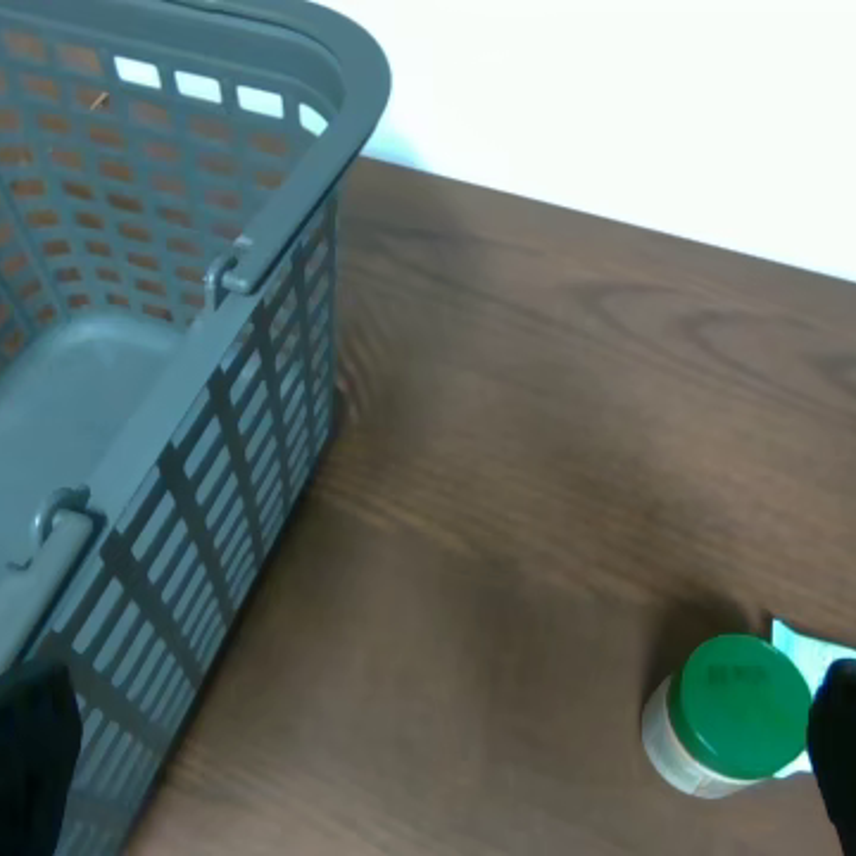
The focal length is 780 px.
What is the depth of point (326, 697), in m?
0.454
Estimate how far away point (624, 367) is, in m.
0.593
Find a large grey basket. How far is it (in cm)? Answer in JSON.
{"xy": [8, 186], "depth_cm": 46.2}
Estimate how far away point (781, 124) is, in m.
0.569
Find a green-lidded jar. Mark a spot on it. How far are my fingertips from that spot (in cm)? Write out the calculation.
Where the fingertips would meet: at (431, 701), depth ~ 9.5 cm
Green-lidded jar: at (726, 712), depth ~ 37.3 cm
Ahead = object depth - fingertip depth = 37.3 - 9.5 = 27.8 cm
Right of the fingertips ~ 14.0 cm
Down from the fingertips ~ 10.4 cm
Distance = sqrt(ahead**2 + right**2 + down**2) = sqrt(27.8**2 + 14.0**2 + 10.4**2) = 32.8 cm
